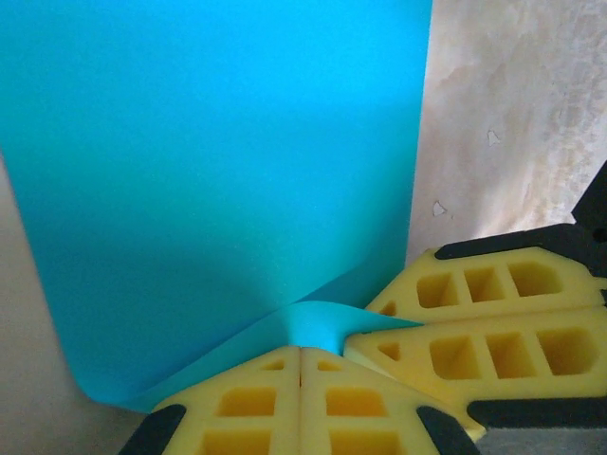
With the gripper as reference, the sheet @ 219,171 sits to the left.
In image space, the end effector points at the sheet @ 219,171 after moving up.
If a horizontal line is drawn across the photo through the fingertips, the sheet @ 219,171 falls above it.
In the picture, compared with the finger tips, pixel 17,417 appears lower.
